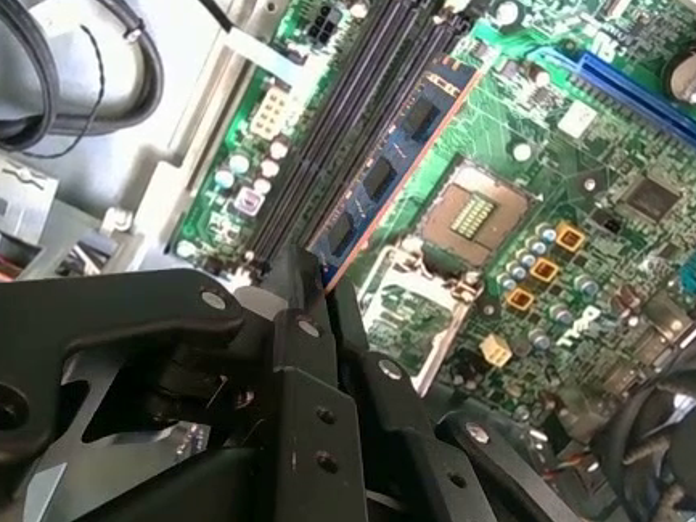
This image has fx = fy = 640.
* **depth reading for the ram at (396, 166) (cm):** 16.6
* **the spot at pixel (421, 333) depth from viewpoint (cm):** 33.4
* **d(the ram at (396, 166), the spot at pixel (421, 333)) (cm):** 18.0
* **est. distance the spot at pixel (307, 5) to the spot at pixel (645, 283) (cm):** 21.0
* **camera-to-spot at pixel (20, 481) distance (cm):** 6.3
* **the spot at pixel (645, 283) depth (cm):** 33.0
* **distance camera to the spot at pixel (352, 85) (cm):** 27.3
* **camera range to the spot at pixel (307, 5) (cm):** 26.4
